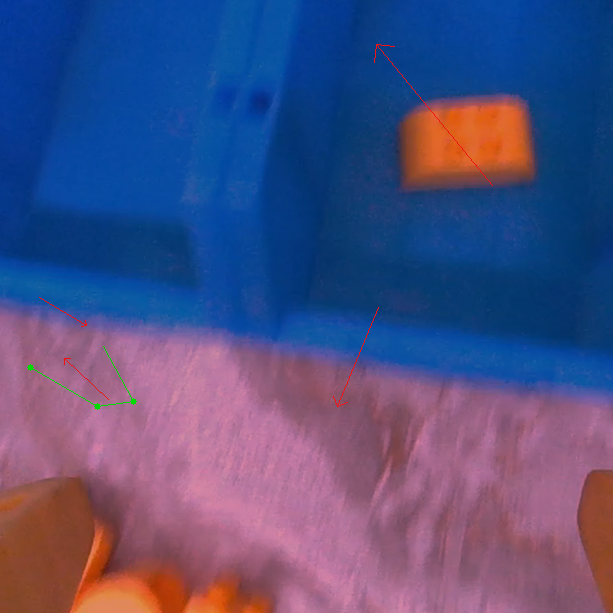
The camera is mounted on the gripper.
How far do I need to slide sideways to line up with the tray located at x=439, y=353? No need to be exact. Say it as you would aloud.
Right: four centimetres.
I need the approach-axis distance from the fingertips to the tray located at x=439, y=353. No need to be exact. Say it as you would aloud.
Ten centimetres.
